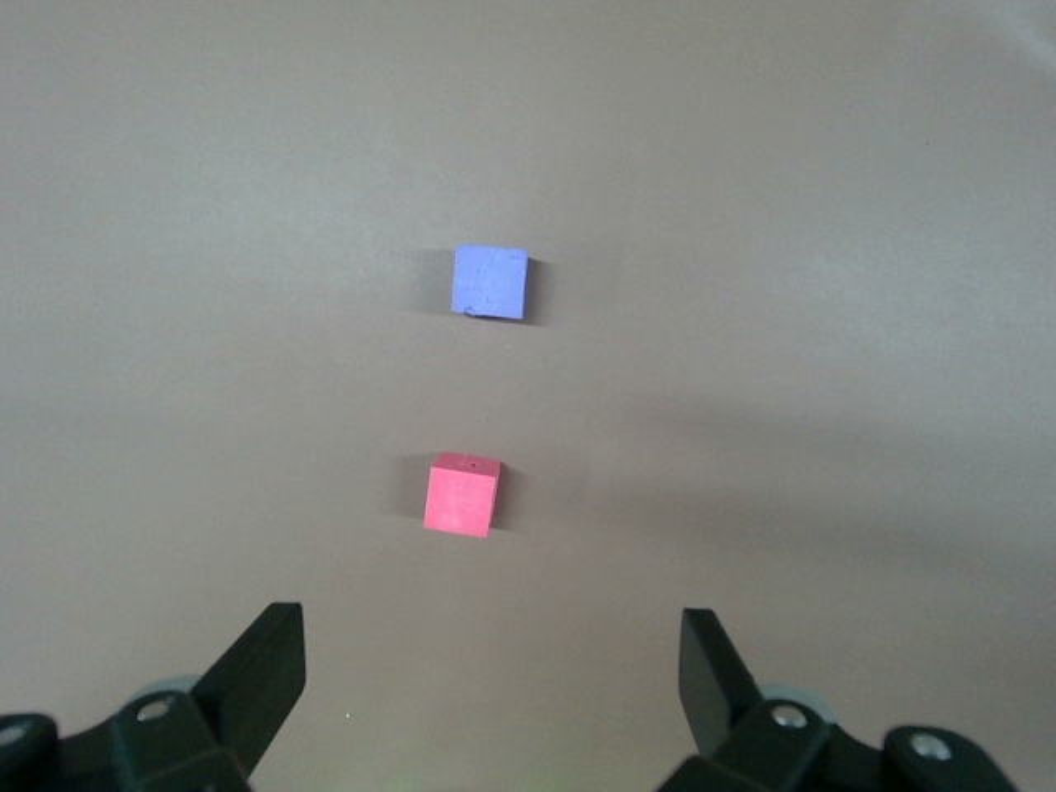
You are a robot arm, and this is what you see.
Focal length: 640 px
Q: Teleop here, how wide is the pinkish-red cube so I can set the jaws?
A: 6.3 cm
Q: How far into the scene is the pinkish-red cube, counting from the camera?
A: 58.0 cm
